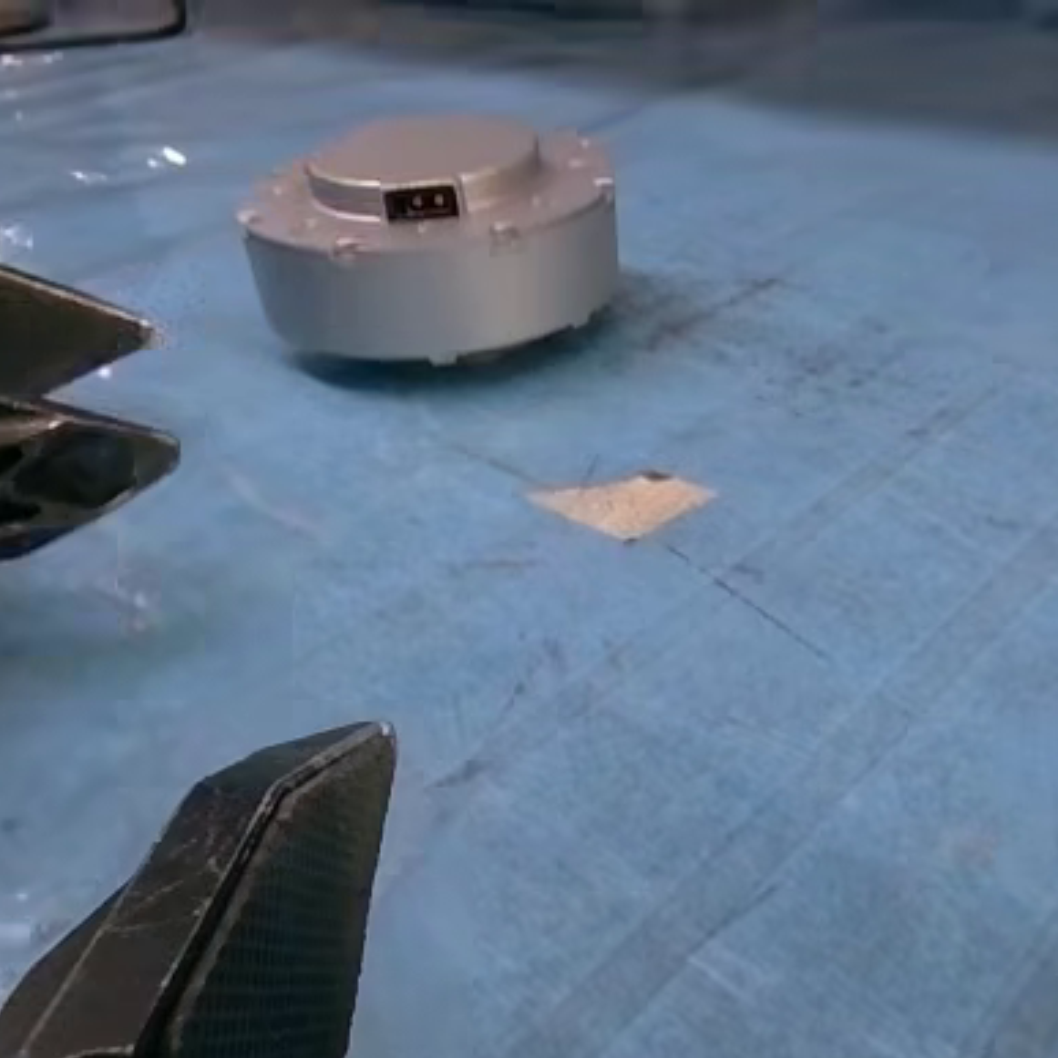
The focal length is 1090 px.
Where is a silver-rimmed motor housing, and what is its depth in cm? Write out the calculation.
Pixel: (433, 239)
Opposite edges: (247, 240), (616, 240)
Apparent size = 616 - 247 = 369 px
True size ~ 8.7 cm
Distance from the camera = focal length * true size / apparent size = 1090 * 8.7 / 369 = 25.7 cm
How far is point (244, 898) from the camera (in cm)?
6.9
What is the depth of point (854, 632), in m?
0.18
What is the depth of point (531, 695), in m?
0.17
